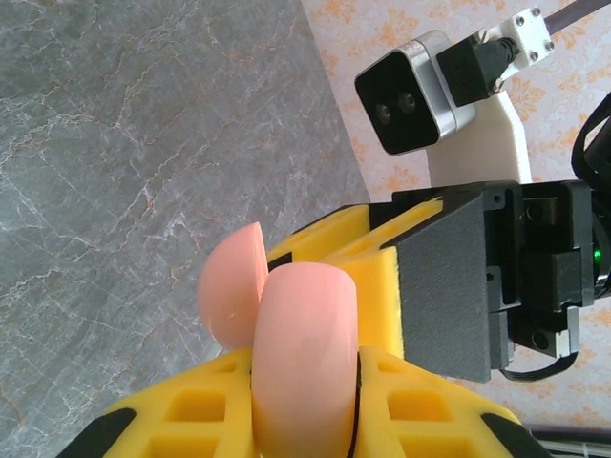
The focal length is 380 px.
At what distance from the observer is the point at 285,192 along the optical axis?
1.269 ft

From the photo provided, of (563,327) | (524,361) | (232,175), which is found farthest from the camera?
(524,361)

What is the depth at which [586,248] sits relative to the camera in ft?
0.399

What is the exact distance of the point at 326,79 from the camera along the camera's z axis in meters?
0.520

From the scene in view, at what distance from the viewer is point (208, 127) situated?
1.014 ft

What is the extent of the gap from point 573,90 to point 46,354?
0.593m

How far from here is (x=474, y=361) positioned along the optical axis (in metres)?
0.115

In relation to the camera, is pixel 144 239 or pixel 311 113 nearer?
pixel 144 239

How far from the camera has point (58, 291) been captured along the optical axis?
194 mm

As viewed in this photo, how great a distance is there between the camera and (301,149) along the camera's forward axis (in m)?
0.429

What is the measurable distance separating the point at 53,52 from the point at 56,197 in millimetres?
86

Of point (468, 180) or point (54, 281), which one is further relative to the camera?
point (54, 281)

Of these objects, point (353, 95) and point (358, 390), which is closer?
point (358, 390)

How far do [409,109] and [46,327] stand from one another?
0.202 metres

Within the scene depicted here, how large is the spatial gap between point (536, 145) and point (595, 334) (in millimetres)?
321

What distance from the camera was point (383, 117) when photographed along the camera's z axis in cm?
17.2

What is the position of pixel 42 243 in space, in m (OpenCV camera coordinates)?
(-0.133, 0.007, 0.192)

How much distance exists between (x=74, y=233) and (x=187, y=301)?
3.41 inches

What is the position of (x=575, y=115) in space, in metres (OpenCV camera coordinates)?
(0.350, -0.146, 0.475)

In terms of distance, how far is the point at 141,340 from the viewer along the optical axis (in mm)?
228

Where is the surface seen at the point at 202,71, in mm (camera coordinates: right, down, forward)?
(-82, -134, 314)

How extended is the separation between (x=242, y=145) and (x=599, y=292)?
0.276 m

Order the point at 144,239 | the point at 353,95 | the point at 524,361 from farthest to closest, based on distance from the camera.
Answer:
the point at 524,361, the point at 353,95, the point at 144,239
